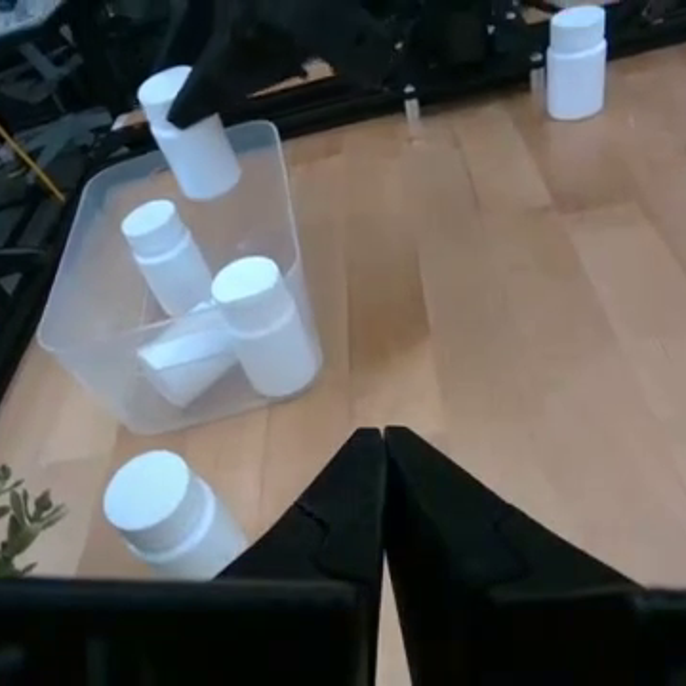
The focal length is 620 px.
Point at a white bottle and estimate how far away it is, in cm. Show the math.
Location: (166, 511)
Edges: (133, 552), (209, 486)
Span in pixels = √((209 − 133)² + (552 − 486)²) = 101 px
Physical span ≈ 3.8 cm
Depth = focal length × physical span / span in pixels = 620 × 3.8 / 101 = 23.3 cm
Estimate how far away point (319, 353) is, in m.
0.352
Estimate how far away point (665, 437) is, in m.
0.269
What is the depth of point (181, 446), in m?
0.344
